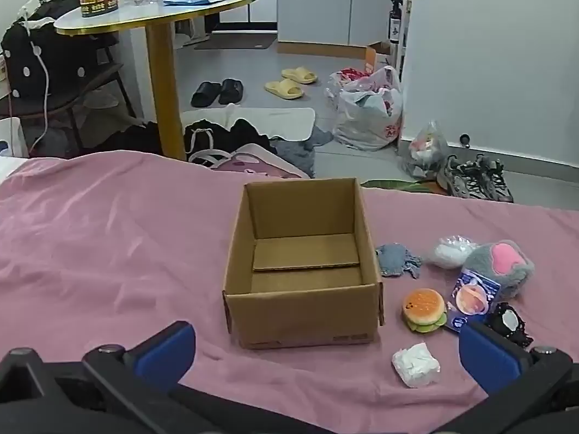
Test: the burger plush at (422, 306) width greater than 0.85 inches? yes
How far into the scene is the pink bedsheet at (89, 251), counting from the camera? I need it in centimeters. Its depth is about 52.2 centimeters.
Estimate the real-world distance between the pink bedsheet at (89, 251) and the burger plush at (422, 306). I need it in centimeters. About 46.7 centimeters, straight-line.
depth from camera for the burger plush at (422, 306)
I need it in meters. Its depth is about 0.450 meters.
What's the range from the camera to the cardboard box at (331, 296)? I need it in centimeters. I'd say 37.1 centimeters.
